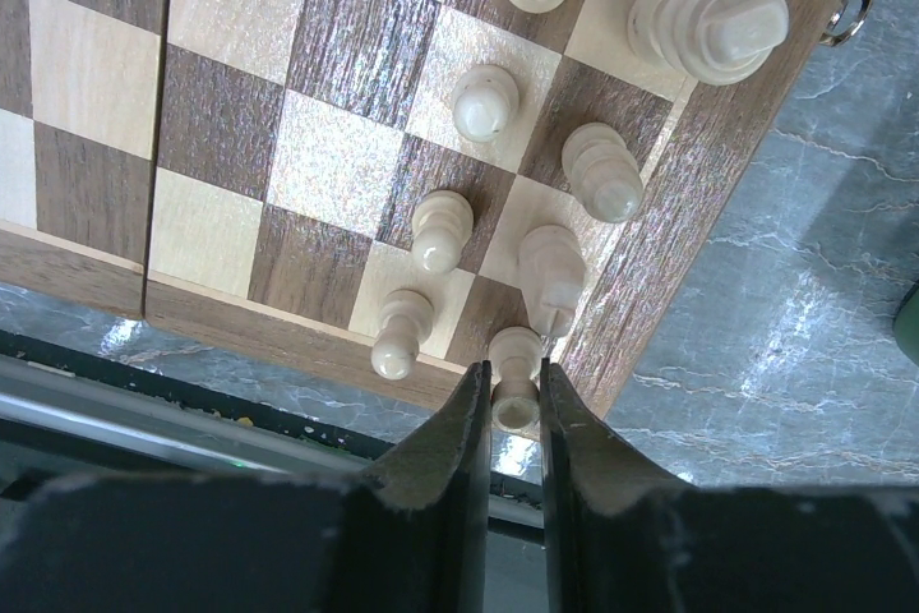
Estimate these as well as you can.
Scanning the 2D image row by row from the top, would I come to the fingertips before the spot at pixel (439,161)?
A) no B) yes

A

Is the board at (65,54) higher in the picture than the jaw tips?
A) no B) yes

B

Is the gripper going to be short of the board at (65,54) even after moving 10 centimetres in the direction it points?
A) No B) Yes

A

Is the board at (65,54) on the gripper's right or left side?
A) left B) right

A

